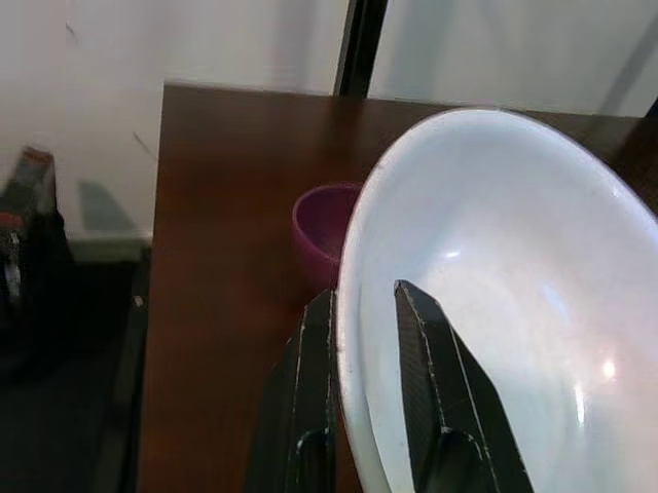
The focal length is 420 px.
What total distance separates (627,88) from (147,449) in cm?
134.7

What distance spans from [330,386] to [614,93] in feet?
4.419

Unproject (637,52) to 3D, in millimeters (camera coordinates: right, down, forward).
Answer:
(739, -468, 1014)

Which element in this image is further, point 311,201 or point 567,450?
point 311,201

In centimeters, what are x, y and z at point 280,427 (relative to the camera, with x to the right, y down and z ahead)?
(-0.8, 2.9, 6.7)

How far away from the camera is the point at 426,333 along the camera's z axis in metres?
0.084

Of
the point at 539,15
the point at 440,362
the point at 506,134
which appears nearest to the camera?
the point at 440,362

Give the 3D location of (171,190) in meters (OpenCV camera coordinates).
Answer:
(-0.151, -0.052, 0.390)

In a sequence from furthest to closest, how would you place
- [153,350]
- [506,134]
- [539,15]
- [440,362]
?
[539,15] > [153,350] > [506,134] > [440,362]

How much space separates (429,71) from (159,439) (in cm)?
90.4

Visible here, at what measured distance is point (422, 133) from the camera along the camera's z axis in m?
0.122

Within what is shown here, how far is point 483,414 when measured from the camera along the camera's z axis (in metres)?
0.070

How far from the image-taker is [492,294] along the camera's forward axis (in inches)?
6.32

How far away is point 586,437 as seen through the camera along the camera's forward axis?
0.489 feet

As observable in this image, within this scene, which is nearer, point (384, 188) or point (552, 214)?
point (384, 188)

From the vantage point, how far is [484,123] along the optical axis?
0.133 m

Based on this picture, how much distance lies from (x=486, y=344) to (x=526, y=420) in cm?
2.9

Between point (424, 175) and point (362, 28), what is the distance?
2.162 feet

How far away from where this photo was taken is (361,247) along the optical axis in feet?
0.308

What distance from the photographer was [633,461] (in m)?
0.144

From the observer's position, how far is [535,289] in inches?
6.34

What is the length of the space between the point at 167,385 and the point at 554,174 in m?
0.231

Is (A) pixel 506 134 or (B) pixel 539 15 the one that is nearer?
(A) pixel 506 134
